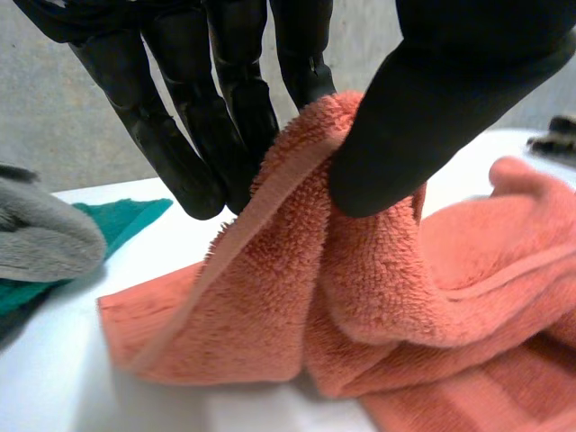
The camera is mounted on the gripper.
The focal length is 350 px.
**Question:** farther from camera: the surface at (79, 250) than the surface at (49, 66)? Yes or no?
**Answer:** No

**Question:** Tell me if the surface at (424, 369) is beyond 10 cm from the camera. Yes or no?
**Answer:** Yes

**Question:** Estimate depth: the surface at (5, 265).
**Answer:** 23.7 cm

**Question:** What is the Euclidean distance between the surface at (79, 250) and the surface at (145, 409)?
**Answer:** 15.3 cm

